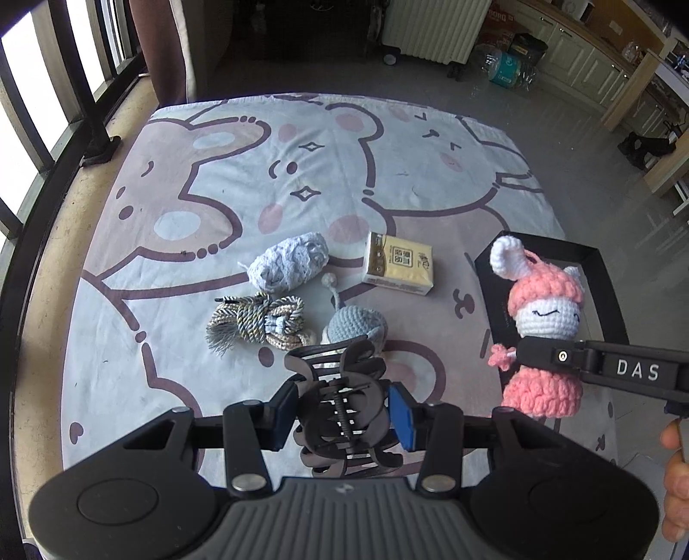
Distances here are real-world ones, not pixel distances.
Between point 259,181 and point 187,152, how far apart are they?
0.472 ft

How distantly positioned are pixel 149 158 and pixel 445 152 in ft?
1.580

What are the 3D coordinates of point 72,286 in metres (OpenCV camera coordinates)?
(-0.410, -0.042, 0.356)

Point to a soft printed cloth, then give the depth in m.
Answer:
(224, 181), 0.383 m

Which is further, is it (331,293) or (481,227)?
(481,227)

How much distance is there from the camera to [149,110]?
1.765 feet

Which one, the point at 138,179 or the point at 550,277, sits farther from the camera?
the point at 138,179

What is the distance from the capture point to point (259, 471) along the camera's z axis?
0.214 feet

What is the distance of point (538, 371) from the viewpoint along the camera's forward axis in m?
0.166

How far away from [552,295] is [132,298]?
1.299 feet

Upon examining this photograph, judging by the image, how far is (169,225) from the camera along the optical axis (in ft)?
1.146

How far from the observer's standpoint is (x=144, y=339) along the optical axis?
0.295 m

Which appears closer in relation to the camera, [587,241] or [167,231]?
[167,231]

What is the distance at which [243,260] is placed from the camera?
33.9 centimetres

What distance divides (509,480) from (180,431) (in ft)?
0.280

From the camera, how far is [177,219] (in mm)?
353

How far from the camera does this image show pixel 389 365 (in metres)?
0.317

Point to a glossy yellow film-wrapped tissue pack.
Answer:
[398,263]

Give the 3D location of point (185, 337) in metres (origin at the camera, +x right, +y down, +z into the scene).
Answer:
(-0.161, 0.024, 0.302)
